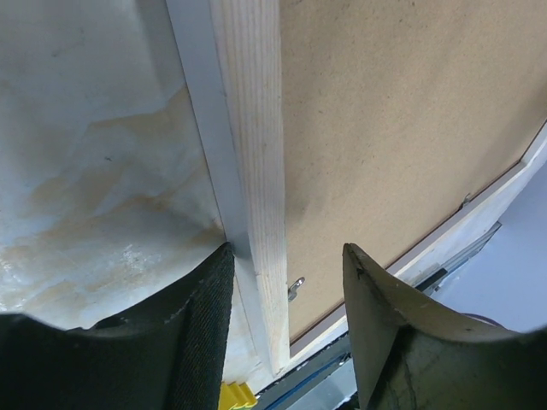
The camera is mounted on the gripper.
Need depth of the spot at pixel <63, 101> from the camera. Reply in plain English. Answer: The depth of the spot at pixel <63, 101> is 7.8 centimetres.
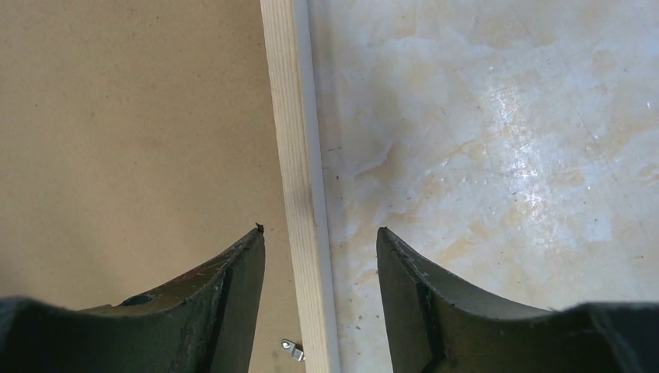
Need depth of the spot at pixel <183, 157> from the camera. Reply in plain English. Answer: The depth of the spot at pixel <183, 157> is 19.9 centimetres.
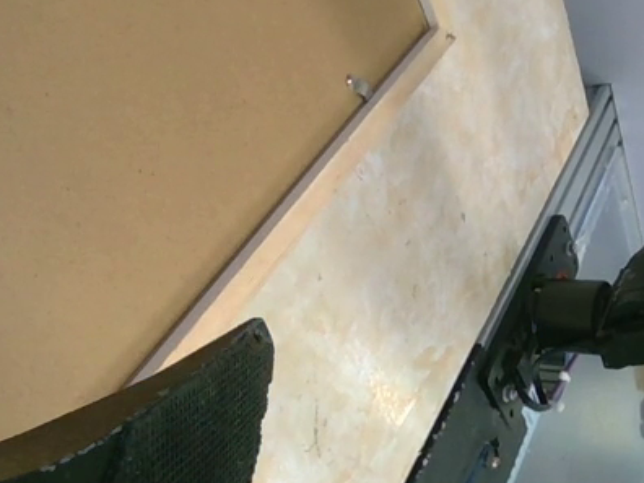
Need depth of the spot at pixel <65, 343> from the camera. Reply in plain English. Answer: The depth of the spot at pixel <65, 343> is 27.5 centimetres.
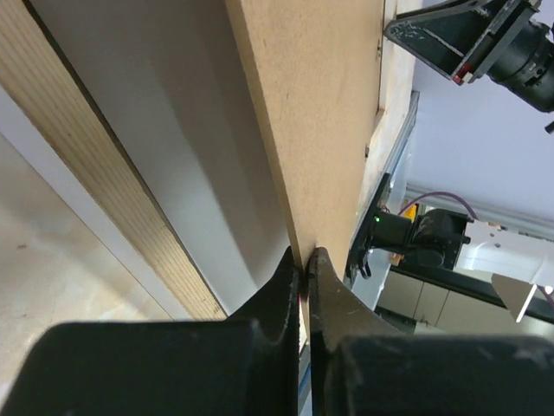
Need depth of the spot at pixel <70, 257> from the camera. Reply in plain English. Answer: The depth of the spot at pixel <70, 257> is 13.5 centimetres.
